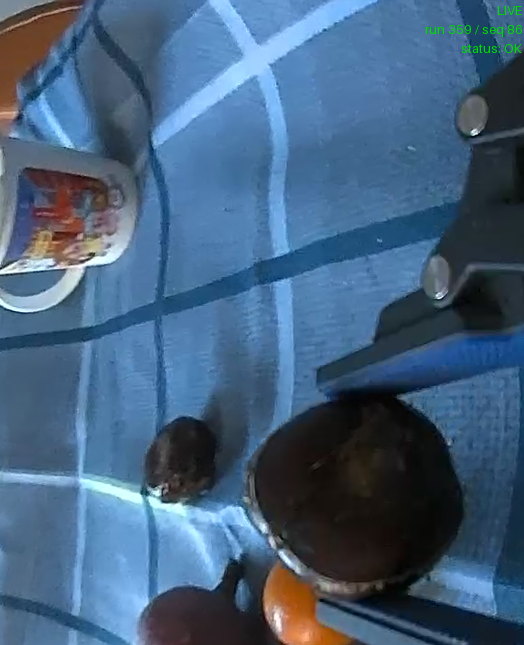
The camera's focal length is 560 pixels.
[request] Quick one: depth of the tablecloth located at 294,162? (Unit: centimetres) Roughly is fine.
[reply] ~23 cm
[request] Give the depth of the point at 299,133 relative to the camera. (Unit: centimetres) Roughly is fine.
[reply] ~23 cm
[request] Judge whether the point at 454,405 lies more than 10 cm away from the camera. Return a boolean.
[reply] true
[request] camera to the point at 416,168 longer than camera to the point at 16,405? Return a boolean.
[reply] false
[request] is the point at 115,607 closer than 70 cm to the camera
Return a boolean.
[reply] true
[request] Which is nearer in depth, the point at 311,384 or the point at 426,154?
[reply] the point at 426,154
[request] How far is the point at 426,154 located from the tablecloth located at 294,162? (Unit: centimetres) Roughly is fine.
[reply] ~7 cm
